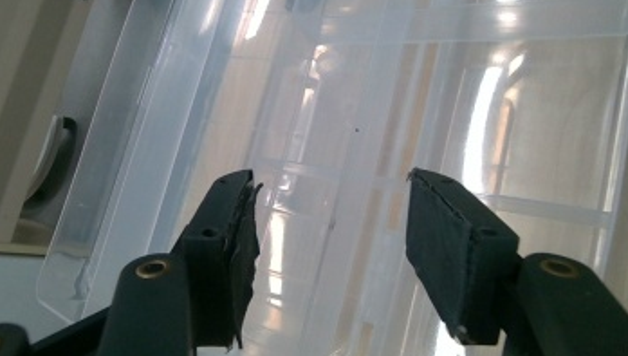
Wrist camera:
**Along the viewing direction, how far away is the lid located at (453, 98) (inches)? Number only.**
12.6

**Checking: how far is the point at (385, 105) from my camera right now (inches)? Number only.**
13.6

**between the point at (6, 29) and the point at (435, 112) which is further from camera**
point at (6, 29)

**Could you estimate how far the point at (62, 56) is from the camera (inches)? Number only.**
45.2

**From the camera, how far is the point at (517, 134) (inches)? Number only.**
11.5

